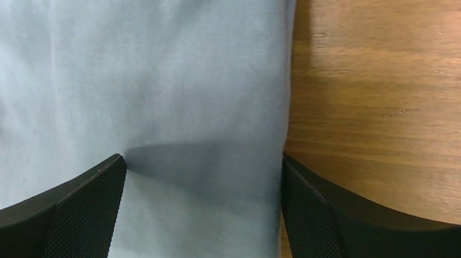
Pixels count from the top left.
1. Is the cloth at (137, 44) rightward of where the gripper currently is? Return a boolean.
False
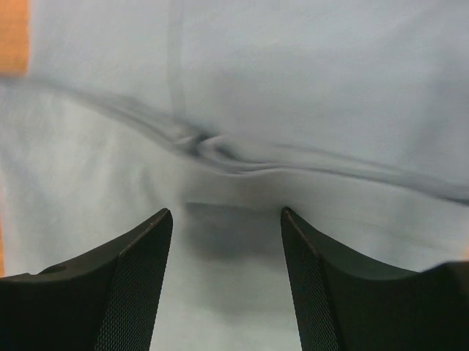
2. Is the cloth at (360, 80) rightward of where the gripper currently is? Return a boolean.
True
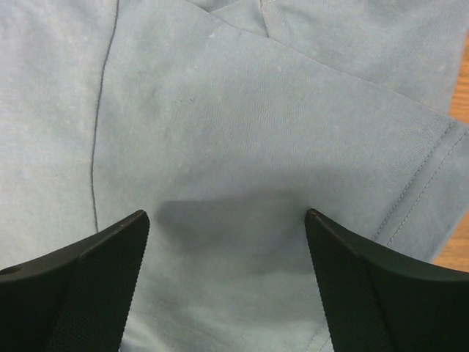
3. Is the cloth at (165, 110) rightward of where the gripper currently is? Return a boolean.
False
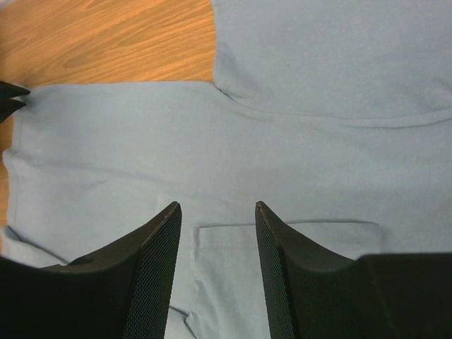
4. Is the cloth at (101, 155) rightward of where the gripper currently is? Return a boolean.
False
